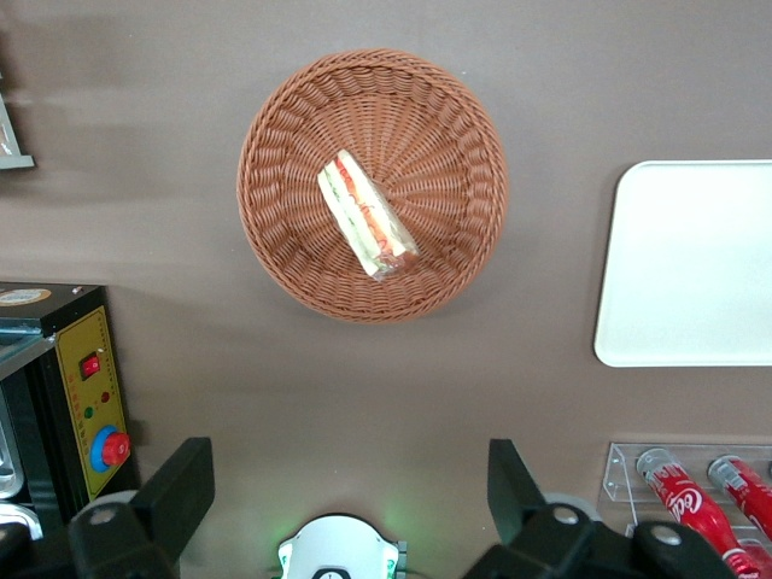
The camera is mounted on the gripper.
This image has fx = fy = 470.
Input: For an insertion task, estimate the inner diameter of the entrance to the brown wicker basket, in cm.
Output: 27.7
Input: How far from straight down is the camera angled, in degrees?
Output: 18
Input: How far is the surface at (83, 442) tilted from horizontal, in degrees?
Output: 86
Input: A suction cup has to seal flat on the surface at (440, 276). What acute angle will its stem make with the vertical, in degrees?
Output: 55
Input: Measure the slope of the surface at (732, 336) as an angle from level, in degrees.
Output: 1
